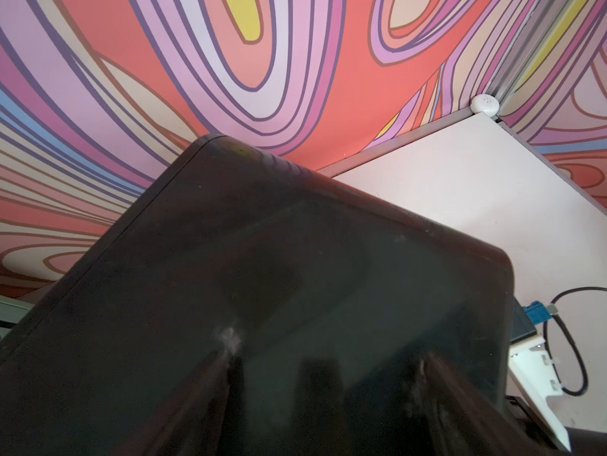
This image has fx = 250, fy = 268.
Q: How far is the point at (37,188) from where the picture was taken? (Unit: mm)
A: Roughly 262 mm from the viewpoint.
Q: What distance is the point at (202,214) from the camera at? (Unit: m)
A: That's 0.129 m.
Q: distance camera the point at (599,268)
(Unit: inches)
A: Looks like 11.7 in.
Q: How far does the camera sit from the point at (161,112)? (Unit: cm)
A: The camera is 25.9 cm from the point at (161,112).
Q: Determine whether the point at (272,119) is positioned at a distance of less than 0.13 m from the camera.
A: no
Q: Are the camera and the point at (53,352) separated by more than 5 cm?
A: yes
